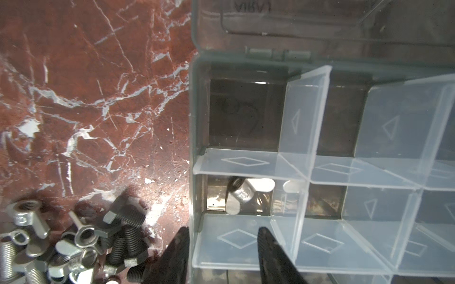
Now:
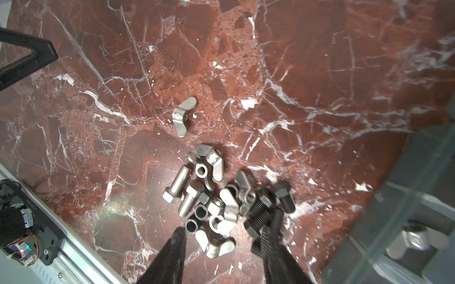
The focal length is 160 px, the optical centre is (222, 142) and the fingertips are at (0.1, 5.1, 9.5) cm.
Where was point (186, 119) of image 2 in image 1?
out of view
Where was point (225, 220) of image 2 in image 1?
[79, 272]
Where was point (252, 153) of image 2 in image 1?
[74, 183]
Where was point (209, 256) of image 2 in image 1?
out of view
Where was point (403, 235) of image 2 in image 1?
[231, 196]
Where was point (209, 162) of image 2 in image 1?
[21, 225]
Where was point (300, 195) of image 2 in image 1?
[145, 200]
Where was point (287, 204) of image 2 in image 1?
[129, 218]
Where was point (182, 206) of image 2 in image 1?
out of view
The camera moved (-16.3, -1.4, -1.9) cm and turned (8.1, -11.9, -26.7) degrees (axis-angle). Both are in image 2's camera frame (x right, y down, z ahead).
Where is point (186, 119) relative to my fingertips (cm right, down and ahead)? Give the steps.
Match in image 1: out of view, so can't triangulate
Estimated depth ~ 23.0 cm
Right of the camera ~ -5.1 cm
Down from the camera ~ -3.1 cm
From the fingertips = (right, down, depth) - fingertips = (-5.1, -3.1, 23.0) - (0.1, 5.1, 9.5) = (-5.2, -8.2, 13.5) cm
Between the fingers? no
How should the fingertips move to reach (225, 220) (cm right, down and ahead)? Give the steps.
Match in image 1: (79, 272)
Lens distortion: small
With the camera's turn undone = (79, 272) rotated by (-8.1, 11.9, 26.7) degrees = (79, 217)
Parallax in x = 79 - 225 = -146 px
Pixels from centre = 79 - 222 = -143 px
Depth = (focal length * move right - pixels from centre * move ahead) / parallax = (160 * (-16.3) - (-143) * (-1.9)) / (-146) = (-2608 - 271.7) / (-146) = -2879.7 / (-146) = 19.7 cm
Right of the camera ~ 0.4 cm
Down from the camera ~ 8.9 cm
From the fingertips = (right, down, depth) - fingertips = (0.4, 8.9, 19.7) - (0.1, 5.1, 9.5) = (0.3, 3.8, 10.2) cm
Between the fingers? no
